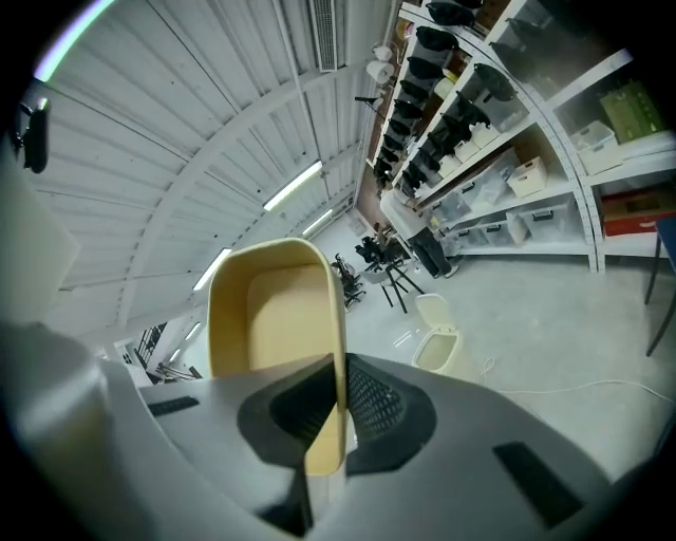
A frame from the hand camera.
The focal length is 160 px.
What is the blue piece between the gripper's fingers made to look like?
It isn't blue; it's a pale yellow, tray-like piece.

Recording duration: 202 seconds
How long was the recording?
202 seconds

Farther one, the spot at <355, 147> or the bin @ <438, 344>?
The spot at <355, 147>

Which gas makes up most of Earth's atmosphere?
Nitrogen

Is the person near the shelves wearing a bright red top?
No, the top is white.

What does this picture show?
A gripper holds a pale yellow plastic piece in a workshop-like room, with a person standing near shelves full of bins and dark items.

